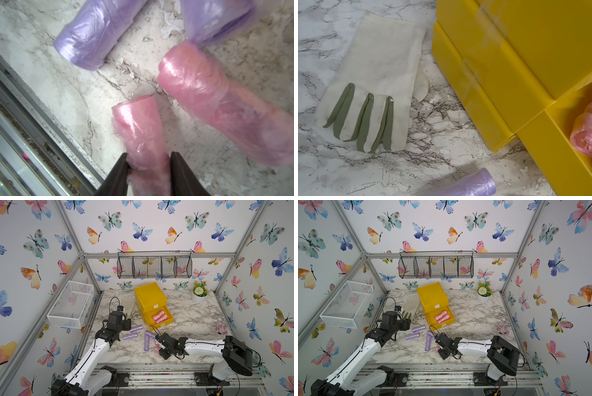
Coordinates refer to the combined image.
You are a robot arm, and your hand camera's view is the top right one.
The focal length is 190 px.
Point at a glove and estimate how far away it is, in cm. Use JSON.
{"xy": [379, 74], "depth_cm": 33.2}
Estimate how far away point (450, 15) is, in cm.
24.5
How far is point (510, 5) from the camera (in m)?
0.164
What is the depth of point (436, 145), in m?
0.299
